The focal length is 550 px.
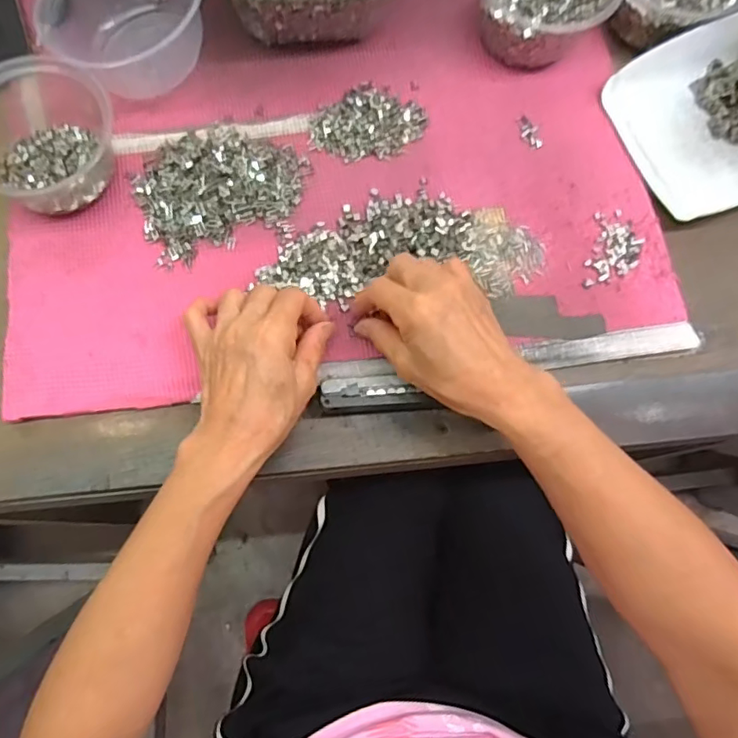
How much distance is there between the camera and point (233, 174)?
441 millimetres

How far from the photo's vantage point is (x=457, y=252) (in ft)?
1.470

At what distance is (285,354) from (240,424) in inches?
2.06

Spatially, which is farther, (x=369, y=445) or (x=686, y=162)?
(x=686, y=162)

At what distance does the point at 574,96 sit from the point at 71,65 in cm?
40.7

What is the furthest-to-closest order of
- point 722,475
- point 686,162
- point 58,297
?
point 722,475 → point 686,162 → point 58,297

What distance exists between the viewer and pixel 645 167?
1.610ft

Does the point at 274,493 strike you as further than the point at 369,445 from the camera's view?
Yes

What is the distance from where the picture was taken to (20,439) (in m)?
0.381

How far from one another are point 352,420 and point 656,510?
0.664ft

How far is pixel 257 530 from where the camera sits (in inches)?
40.39

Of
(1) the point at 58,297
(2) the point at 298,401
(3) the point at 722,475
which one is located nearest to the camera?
(2) the point at 298,401

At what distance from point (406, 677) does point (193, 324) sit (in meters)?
0.355

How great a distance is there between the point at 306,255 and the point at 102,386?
18.6cm

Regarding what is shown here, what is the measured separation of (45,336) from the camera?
39.6cm

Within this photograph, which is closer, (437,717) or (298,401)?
(298,401)

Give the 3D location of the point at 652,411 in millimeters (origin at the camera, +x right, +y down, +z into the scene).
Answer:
(209, 33, 437)

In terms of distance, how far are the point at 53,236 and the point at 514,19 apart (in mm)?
406

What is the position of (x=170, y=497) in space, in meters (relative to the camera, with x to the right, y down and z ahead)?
(-0.125, 0.080, 0.328)

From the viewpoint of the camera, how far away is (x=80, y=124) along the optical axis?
1.477 feet

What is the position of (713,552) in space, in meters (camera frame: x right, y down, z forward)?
(0.200, 0.109, 0.344)

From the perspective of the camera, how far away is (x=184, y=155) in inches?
17.20

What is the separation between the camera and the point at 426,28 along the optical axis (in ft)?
1.642
